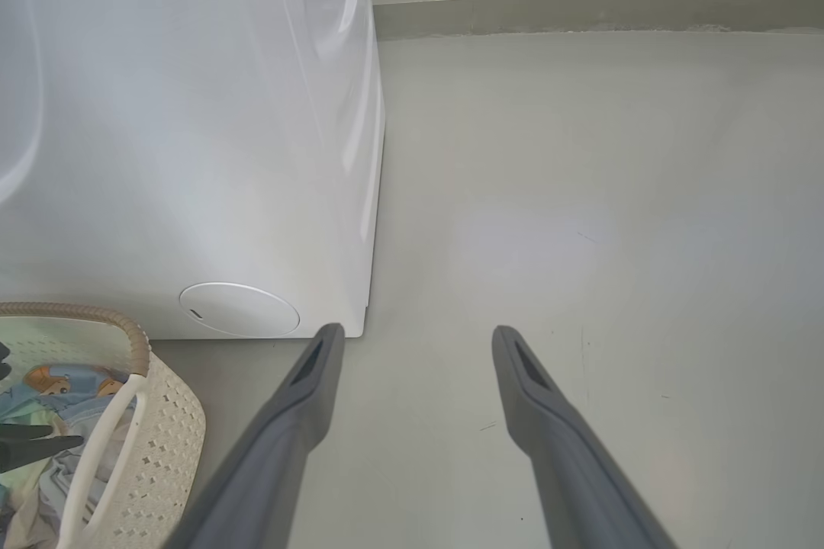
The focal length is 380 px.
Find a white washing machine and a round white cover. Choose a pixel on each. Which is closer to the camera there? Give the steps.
White washing machine: pixel (185, 152), depth ≈ 19.8 cm
Round white cover: pixel (239, 309), depth ≈ 33.8 cm
Comparison: 19.8 < 33.8
Closer to the camera: white washing machine
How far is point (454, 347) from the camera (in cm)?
38.8
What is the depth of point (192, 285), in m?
0.31
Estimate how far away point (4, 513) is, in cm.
29.4
